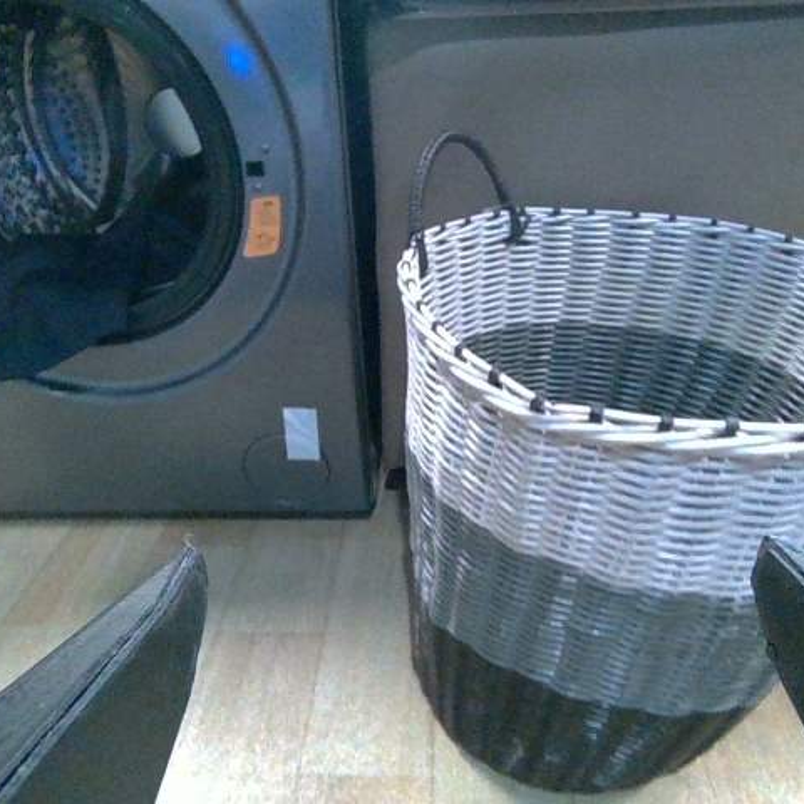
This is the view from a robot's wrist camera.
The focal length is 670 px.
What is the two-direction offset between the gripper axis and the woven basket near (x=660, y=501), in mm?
Right by 119 mm and down by 140 mm

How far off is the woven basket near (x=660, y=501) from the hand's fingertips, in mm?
Around 268 mm

